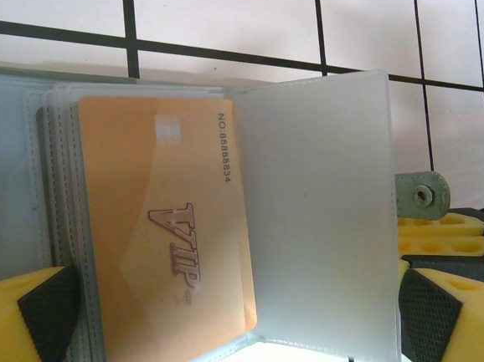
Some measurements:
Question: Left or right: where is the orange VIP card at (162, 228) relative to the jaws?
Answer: Left

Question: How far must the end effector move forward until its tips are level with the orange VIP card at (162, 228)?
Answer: 0.6 in

